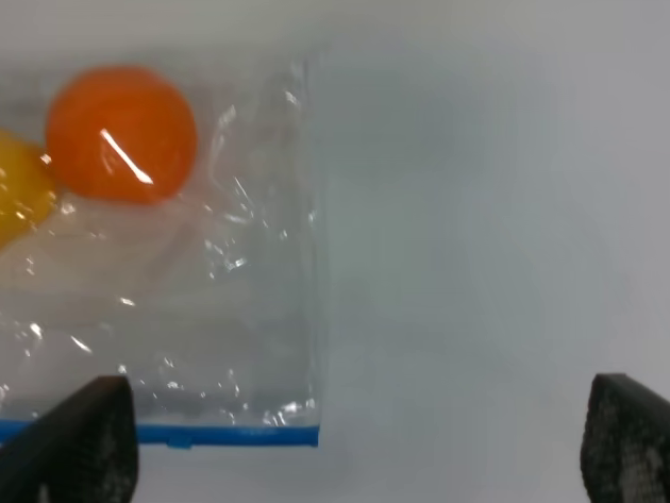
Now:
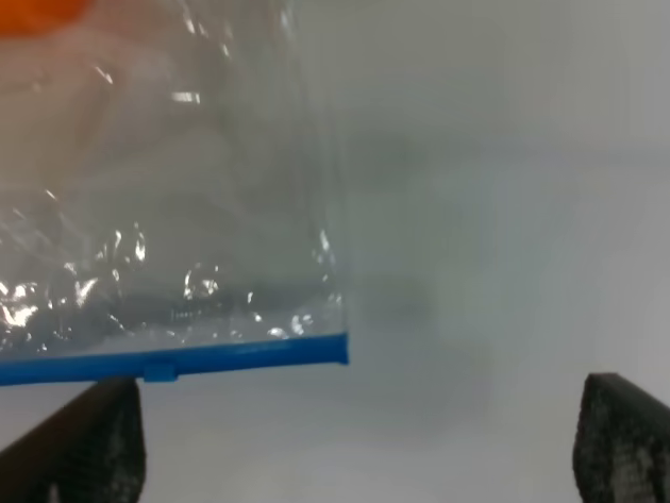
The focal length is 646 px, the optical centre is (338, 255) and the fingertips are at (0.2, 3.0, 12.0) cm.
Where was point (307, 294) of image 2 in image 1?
[294, 397]
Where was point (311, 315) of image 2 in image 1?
[294, 410]
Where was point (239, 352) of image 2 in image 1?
[241, 433]
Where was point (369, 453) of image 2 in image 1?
out of view
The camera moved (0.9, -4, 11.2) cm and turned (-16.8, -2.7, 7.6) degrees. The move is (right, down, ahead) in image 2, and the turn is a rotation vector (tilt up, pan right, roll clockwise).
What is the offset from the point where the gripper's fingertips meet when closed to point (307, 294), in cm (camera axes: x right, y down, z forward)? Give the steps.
Same point in image 1: (294, 397)
Lens distortion: small
Without the rotation = (294, 397) rotated by (16.8, 2.7, -7.6) degrees = (332, 208)
Parallax in y = 208 − 294 = -86 px
Pixels from centre = 208 − 255 = -47 px
Depth = (focal length × move down − pixels from centre × move ahead) / parallax = (646 × (-4) − (-47) × 11.2) / (-86) = (-2584 − (-526.4)) / (-86) = -2057.6 / (-86) = 23.9 cm
Right of the camera = (x − centre x) × depth / focal length = (307 − 338) × 23.9 / 646 = -1.1 cm
Down from the camera = (y − centre y) × depth / focal length = (294 − 255) × 23.9 / 646 = 1.4 cm
From the fingertips = (right, down, depth) − fingertips = (-1.1, 1.4, 23.9) − (0.2, 3.0, 12.0) = (-1.3, -1.6, 11.9) cm
Would the fingertips close on that exact spot? no
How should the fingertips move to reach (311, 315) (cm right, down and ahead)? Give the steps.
Same point in image 1: (294, 410)
Lens distortion: small
Without the rotation = (294, 410) rotated by (16.8, 2.7, -7.6) degrees = (333, 220)
Parallax in y = 220 − 315 = -95 px
Pixels from centre = 220 − 255 = -35 px
Depth = (focal length × move down − pixels from centre × move ahead) / parallax = (646 × (-4) − (-35) × 11.2) / (-95) = (-2584 − (-392)) / (-95) = -2192 / (-95) = 23.1 cm
Right of the camera = (x − centre x) × depth / focal length = (311 − 338) × 23.1 / 646 = -1.0 cm
Down from the camera = (y − centre y) × depth / focal length = (315 − 255) × 23.1 / 646 = 2.1 cm
From the fingertips = (right, down, depth) − fingertips = (-1.0, 2.1, 23.1) − (0.2, 3.0, 12.0) = (-1.2, -0.9, 11.1) cm
Would the fingertips close on that exact spot? no
